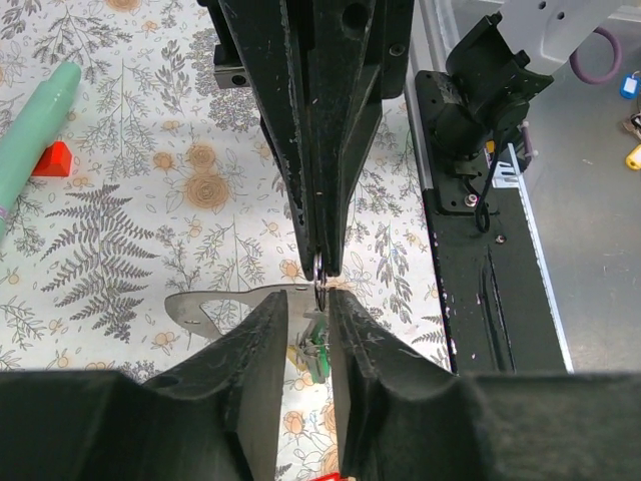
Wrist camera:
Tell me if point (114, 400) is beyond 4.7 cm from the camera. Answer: no
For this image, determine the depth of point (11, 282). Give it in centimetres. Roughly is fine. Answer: about 37 cm
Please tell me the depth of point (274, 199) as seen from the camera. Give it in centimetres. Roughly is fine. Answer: about 45 cm
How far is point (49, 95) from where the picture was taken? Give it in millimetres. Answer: about 406 mm
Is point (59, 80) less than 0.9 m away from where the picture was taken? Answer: yes
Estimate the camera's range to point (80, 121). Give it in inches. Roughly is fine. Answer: about 17 in
